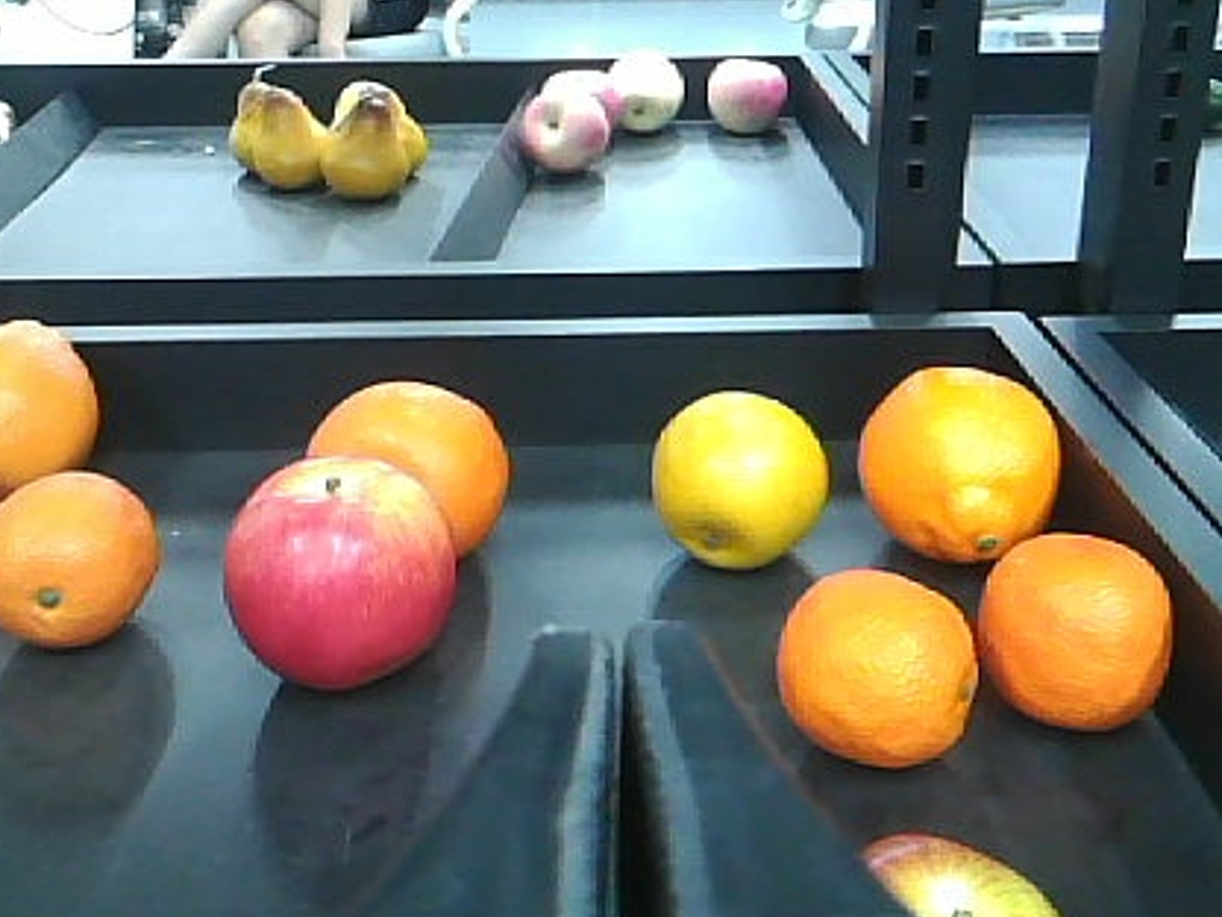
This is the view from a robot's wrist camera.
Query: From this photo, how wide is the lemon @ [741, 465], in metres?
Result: About 0.083 metres.
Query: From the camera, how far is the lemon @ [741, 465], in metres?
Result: About 0.667 metres.
